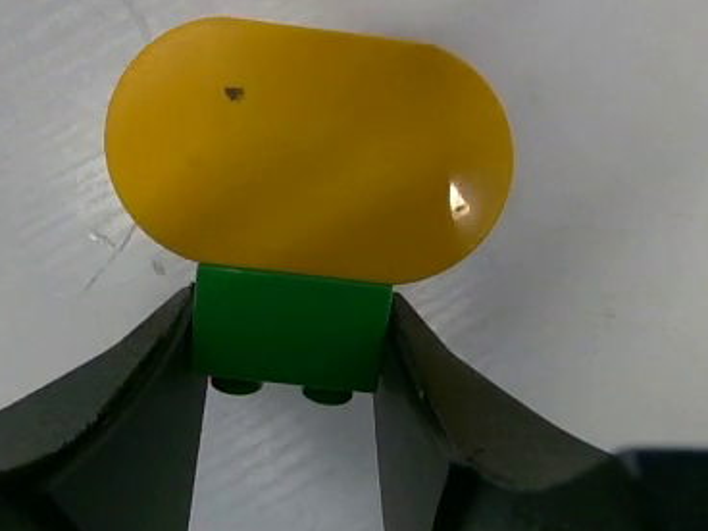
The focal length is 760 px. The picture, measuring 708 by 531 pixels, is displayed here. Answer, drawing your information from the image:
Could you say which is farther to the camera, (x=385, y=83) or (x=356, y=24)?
(x=356, y=24)

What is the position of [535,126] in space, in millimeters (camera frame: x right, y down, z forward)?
(45, -35, 188)

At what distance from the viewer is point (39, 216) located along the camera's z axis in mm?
187

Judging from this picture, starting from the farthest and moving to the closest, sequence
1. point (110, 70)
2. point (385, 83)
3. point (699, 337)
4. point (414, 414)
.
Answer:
point (699, 337) → point (110, 70) → point (385, 83) → point (414, 414)

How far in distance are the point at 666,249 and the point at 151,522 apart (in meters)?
0.149

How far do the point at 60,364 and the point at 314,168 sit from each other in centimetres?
11.3

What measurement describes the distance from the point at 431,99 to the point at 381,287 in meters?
0.031

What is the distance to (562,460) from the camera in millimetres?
73

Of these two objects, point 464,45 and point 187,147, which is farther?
point 464,45

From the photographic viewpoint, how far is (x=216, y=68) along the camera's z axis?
111 mm

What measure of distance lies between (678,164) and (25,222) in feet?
0.544

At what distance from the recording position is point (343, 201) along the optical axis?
0.386 ft

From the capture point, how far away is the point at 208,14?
7.06 inches

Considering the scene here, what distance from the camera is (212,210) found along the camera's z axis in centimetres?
11.7

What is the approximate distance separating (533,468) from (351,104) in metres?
0.063

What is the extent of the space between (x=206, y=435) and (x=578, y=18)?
142 millimetres

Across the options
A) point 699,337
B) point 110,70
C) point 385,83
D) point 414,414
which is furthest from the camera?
point 699,337

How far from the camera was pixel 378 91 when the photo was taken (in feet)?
0.372

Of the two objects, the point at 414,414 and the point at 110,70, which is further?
the point at 110,70

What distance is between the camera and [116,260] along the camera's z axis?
0.622ft

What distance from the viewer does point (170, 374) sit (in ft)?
0.358

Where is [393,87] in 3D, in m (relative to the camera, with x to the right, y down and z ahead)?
(0.006, -0.027, 0.113)

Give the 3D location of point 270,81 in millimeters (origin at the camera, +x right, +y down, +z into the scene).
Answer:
(-13, -28, 112)
